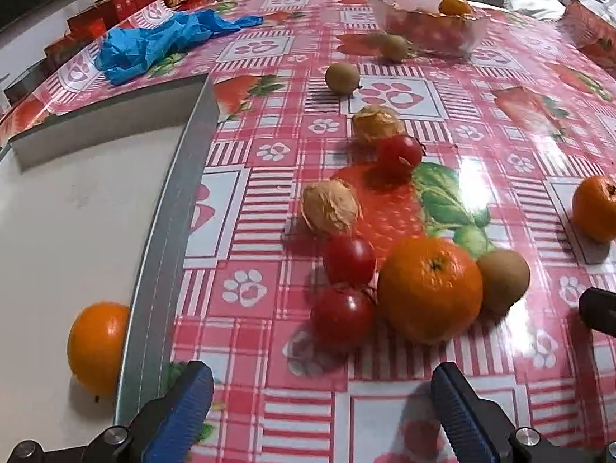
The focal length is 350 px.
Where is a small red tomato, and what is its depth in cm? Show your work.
Location: (341, 319)
Endpoints: (335, 351), (349, 287)
Span in the image = sqrt((349 - 335)**2 + (351 - 287)**2) = 66 px
True span ~ 2.3 cm
Depth = focal length * true span / span in the image = 350 * 2.3 / 66 = 12.2 cm
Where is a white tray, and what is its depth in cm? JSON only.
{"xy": [80, 216], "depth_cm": 17.6}
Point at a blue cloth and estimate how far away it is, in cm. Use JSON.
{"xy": [127, 54], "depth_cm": 31.1}
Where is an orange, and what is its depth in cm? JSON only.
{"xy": [95, 340], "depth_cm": 9.9}
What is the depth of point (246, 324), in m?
0.138
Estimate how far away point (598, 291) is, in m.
0.117
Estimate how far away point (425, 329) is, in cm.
11.2
